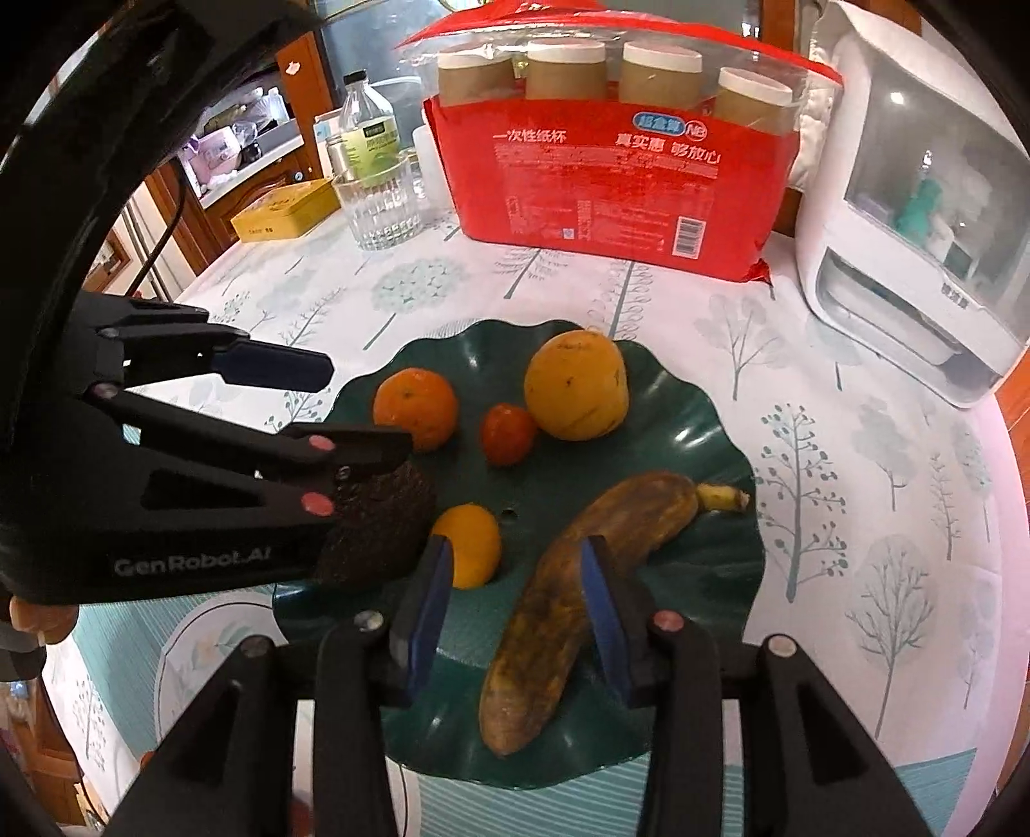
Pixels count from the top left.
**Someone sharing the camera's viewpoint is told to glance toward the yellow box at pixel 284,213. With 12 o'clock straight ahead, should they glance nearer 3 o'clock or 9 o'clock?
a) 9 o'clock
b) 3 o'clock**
a

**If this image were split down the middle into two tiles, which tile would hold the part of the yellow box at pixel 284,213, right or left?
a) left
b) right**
a

